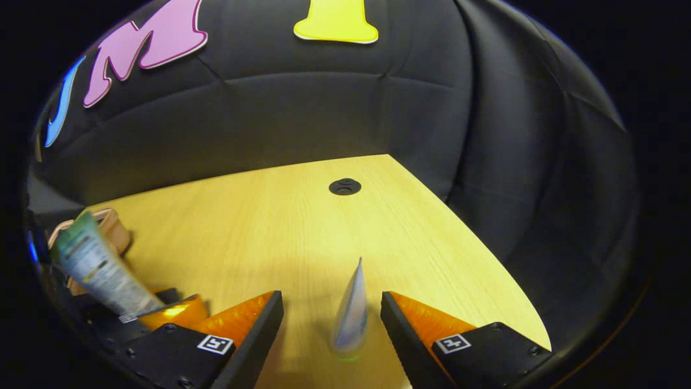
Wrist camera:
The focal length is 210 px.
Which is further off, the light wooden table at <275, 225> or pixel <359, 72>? Pixel <359, 72>.
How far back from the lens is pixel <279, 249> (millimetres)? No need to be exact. Roughly 230 mm.
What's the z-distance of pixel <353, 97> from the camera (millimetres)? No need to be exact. Roughly 385 mm.
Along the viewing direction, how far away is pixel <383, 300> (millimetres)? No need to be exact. Roughly 134 mm.
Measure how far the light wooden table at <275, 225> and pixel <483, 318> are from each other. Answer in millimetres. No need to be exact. Roughly 280 mm.
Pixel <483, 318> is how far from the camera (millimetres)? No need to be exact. Roughly 128 mm.
